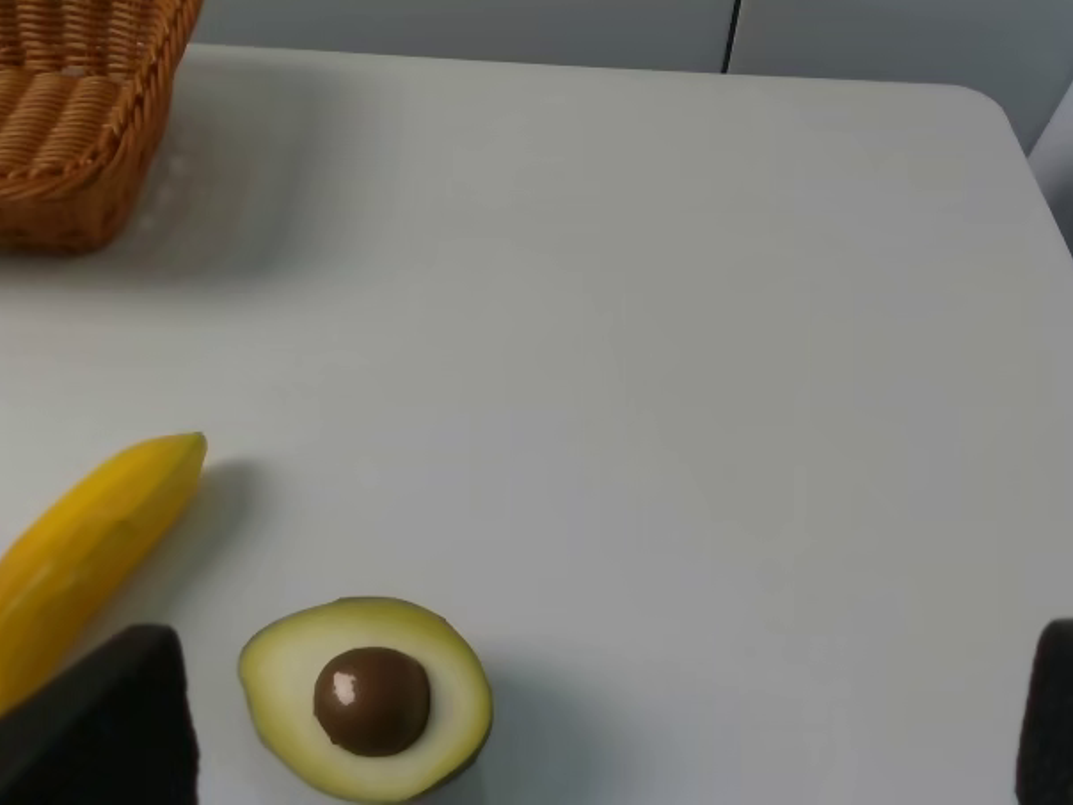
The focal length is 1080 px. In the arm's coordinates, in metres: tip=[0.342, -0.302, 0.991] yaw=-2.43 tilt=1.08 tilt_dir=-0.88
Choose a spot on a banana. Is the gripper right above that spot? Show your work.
Banana: at (87, 548)
Going straight down, the gripper lands: below the image
Gap right in the image ≈ -0.153 m
Gap up in the image ≈ 0.147 m
Image right, in the arm's axes = (cos(yaw), sin(yaw)) = (cos(-2.43), sin(-2.43)) = (-0.757, -0.653)
Image up, in the arm's axes = (-sin(yaw), cos(yaw)) = (0.653, -0.757)
Move = gap right × image right + gap up × image up = -0.153 × (-0.757, -0.653) + 0.147 × (0.653, -0.757) = (0.212, -0.011) m
New position = tip + move = (0.342, -0.302) + (0.212, -0.011) = (0.554, -0.313) m
Distance to move = √(0.212² + (-0.011)²) = 0.212 m
Lined up (within 0.02 m)? 0.212 ≥ 0.02, so no
